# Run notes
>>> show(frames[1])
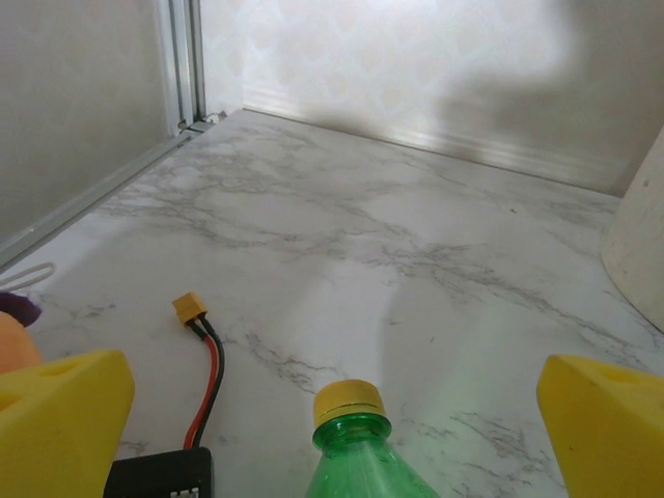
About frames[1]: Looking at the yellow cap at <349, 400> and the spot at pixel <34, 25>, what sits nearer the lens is the yellow cap at <349, 400>.
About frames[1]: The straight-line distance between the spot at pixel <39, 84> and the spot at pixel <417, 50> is 35 centimeters.
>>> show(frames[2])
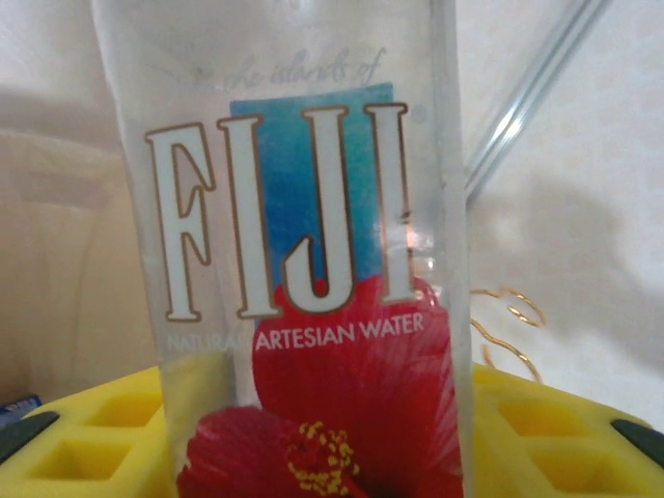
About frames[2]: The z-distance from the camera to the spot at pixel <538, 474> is 5 centimeters.
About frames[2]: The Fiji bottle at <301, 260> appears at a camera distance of 6 centimeters.
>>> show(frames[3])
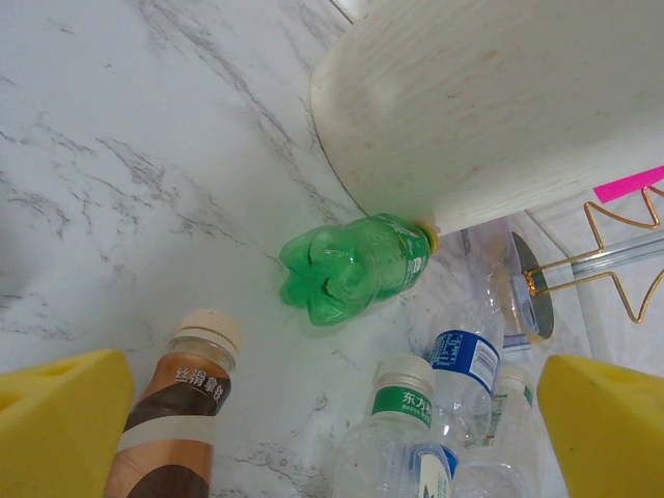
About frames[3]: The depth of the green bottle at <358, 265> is 24 centimeters.
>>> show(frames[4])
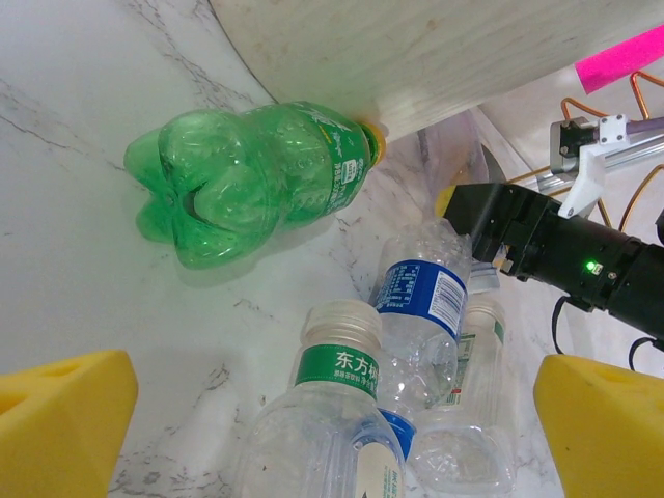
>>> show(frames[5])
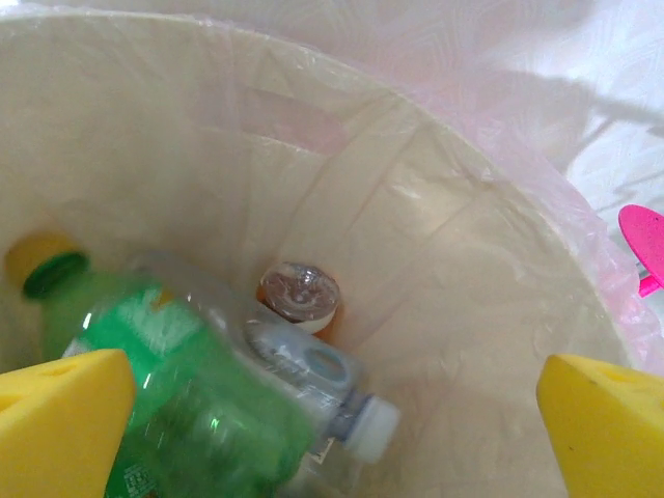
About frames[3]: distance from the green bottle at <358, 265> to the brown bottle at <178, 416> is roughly 13 centimeters
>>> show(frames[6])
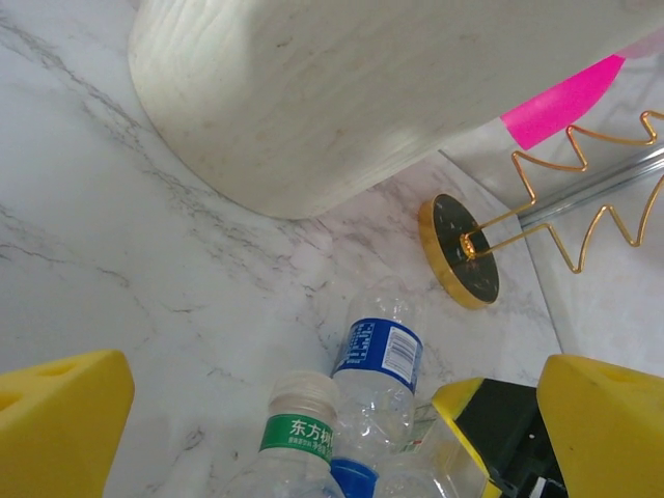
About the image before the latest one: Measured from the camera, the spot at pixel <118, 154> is 18 centimeters away.
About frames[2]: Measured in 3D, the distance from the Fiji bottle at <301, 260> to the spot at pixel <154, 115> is 3 centimeters.
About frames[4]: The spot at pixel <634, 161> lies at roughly 70 centimeters from the camera.
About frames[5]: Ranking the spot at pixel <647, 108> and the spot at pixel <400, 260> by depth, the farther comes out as the spot at pixel <647, 108>.
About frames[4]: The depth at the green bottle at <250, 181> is 15 centimeters.
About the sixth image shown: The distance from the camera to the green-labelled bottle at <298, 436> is 21 centimeters.
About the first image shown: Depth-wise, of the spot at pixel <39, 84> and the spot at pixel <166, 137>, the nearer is the spot at pixel <39, 84>.
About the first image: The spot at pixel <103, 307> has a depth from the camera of 24 centimeters.
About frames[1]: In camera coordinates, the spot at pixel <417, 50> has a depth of 42 centimeters.
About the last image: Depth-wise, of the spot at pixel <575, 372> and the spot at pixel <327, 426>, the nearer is the spot at pixel <575, 372>.
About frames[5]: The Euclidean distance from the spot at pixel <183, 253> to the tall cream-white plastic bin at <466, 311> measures 18 centimeters.
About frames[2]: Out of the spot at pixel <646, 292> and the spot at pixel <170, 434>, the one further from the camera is the spot at pixel <646, 292>.
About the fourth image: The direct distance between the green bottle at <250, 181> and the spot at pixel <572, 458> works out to 12 centimeters.
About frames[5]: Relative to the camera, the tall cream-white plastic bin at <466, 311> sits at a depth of 22 centimeters.
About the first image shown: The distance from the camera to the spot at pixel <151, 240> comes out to 29 centimeters.
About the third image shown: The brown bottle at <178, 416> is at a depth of 16 centimeters.
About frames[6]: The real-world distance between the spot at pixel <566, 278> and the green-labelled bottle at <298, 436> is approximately 70 centimeters.
